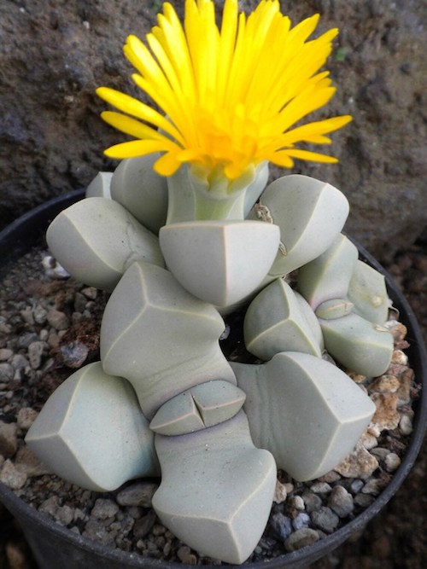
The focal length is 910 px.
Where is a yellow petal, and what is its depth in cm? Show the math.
Pixel: (137, 148)
Edges: (104, 153), (172, 144)
Size in pixels = √((172 - 104)² + (153 - 144)²) = 69 px
True size ≈ 1.2 cm
Distance = focal length · true size / size in pixels = 910 · 1.2 / 69 = 15.8 cm
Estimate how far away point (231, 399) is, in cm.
17.9
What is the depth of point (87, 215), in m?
0.18
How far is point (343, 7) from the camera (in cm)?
26.6
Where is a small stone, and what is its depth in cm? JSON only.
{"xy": [358, 464], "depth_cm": 19.9}
